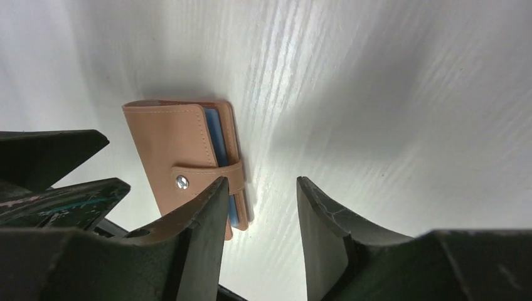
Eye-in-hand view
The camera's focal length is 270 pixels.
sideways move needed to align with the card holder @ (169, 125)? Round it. 6 centimetres to the left
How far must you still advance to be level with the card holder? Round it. around 4 centimetres
